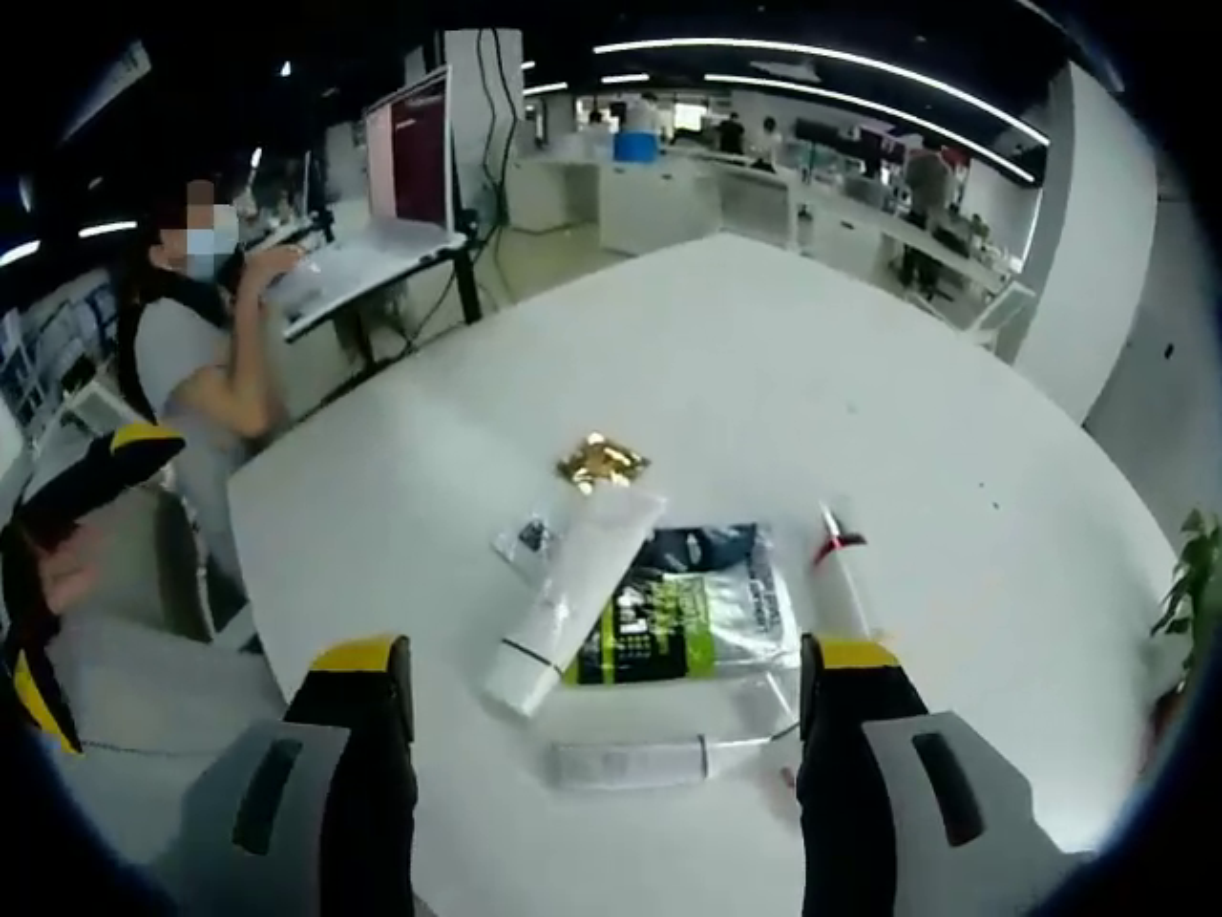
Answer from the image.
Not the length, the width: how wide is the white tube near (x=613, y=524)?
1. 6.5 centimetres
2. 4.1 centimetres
2
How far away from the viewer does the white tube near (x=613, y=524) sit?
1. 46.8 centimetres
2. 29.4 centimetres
2
